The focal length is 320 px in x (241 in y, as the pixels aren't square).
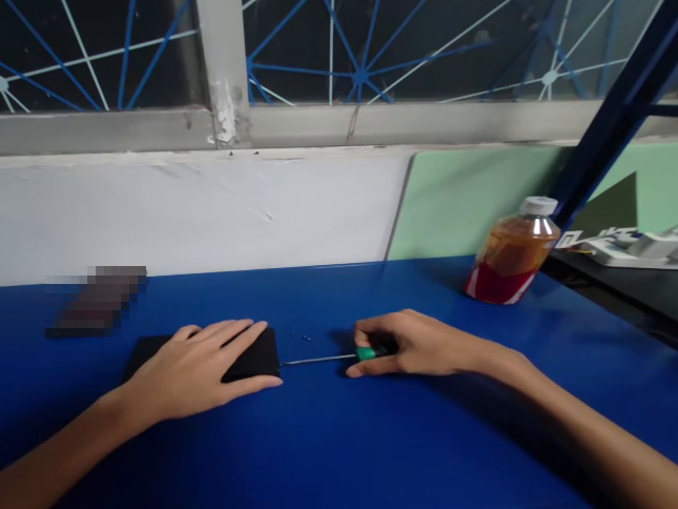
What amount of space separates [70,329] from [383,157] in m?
0.513

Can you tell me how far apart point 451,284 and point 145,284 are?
1.586ft

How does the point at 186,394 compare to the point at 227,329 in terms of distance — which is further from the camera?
the point at 227,329

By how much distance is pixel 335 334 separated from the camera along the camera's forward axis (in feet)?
1.294

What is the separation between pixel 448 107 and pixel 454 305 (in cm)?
40.7

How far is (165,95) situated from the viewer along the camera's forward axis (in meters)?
0.387

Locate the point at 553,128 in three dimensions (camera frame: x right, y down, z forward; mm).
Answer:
(333, -267, 595)

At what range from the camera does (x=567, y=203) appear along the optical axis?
1.857ft

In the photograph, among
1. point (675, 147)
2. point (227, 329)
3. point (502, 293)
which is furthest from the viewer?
point (675, 147)

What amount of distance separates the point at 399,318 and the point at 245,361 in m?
0.159

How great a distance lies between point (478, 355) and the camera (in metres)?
0.295

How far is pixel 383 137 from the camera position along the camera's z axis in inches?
20.68

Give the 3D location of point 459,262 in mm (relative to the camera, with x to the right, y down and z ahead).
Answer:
(197, 18, 611)

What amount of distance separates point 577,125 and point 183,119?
0.620 meters

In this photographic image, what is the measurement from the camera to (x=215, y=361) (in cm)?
28.8

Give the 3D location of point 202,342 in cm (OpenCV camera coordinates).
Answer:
(-13.5, 11.5, 30.2)

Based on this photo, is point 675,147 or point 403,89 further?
point 675,147

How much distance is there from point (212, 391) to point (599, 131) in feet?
1.988

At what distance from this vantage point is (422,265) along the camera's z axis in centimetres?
58.5

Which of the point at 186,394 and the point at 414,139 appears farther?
the point at 414,139

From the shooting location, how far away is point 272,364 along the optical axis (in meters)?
0.324

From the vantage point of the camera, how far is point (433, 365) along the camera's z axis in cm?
29.9

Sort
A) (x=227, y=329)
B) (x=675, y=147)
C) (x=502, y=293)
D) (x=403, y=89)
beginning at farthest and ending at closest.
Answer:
1. (x=675, y=147)
2. (x=403, y=89)
3. (x=502, y=293)
4. (x=227, y=329)
